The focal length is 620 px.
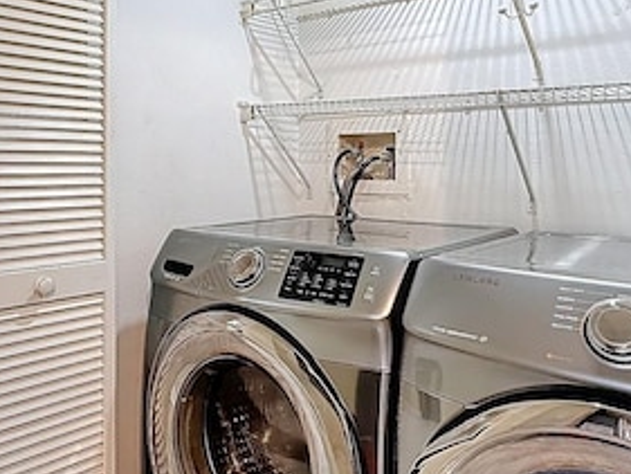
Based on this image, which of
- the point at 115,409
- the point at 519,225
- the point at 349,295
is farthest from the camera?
the point at 519,225

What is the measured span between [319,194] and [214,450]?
1.06 metres

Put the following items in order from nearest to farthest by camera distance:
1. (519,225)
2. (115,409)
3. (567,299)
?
1. (567,299)
2. (115,409)
3. (519,225)

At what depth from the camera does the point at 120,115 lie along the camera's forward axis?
1739 mm

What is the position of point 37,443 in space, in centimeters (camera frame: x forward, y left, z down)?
(146, 68, 50)

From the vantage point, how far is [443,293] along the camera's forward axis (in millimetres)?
1242

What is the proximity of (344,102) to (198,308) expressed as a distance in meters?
0.93

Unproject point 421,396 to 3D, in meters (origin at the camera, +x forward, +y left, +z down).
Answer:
(1.23, -0.18, 0.29)

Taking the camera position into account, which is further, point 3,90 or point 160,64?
point 160,64

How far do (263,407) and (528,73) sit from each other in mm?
1251

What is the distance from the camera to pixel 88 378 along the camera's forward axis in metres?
1.56

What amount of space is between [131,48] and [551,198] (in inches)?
51.9

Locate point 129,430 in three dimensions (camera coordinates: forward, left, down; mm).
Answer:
(1854, 577, 578)

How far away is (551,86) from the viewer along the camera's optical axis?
1.90m

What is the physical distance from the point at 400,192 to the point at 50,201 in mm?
1188

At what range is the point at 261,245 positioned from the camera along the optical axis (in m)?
1.51

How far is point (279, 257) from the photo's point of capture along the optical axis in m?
1.46

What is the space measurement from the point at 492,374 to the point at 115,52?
125cm

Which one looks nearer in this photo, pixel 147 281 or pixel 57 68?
pixel 57 68

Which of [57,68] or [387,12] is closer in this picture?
[57,68]

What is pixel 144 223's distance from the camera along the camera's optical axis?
1.83 meters

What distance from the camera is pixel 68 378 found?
152 centimetres

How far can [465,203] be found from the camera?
6.78 ft
